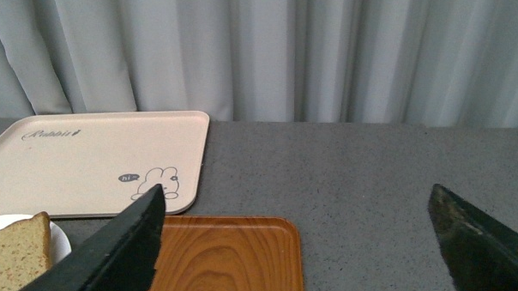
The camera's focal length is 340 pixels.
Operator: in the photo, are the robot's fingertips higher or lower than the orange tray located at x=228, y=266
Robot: Higher.
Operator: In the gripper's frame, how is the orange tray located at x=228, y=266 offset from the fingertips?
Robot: Left 47 millimeters, then down 281 millimeters, then forward 179 millimeters.
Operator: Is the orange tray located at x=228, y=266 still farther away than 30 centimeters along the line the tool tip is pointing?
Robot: Nope.
